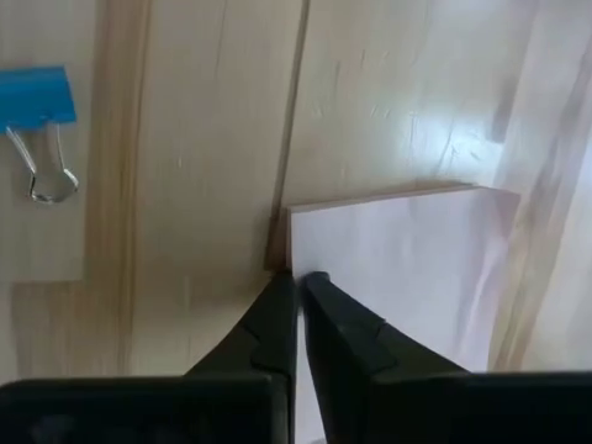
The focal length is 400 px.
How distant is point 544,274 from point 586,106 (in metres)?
0.069

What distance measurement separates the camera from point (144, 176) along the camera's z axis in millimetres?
84

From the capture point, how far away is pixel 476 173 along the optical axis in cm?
13.7

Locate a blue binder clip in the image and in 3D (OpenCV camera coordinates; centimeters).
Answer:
(19, 105), at (-4.8, -2.0, 6.7)

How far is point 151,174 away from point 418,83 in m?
0.077

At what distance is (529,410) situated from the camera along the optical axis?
37mm

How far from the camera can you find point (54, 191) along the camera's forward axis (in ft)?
0.249

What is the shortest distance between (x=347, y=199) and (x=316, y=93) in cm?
3.1

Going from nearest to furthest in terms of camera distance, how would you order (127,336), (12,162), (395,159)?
(12,162)
(127,336)
(395,159)

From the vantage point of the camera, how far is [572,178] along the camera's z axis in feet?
0.550

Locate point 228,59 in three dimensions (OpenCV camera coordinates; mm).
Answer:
(-15, -35, 86)

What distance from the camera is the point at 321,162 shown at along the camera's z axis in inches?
4.15

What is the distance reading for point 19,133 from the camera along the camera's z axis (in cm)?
7.1

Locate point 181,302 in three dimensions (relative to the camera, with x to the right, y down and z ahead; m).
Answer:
(-0.028, 0.020, 0.096)

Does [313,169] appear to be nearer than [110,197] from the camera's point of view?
No

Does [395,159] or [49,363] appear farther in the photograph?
[395,159]

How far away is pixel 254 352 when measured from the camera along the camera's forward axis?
63 mm

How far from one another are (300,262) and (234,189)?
0.092ft
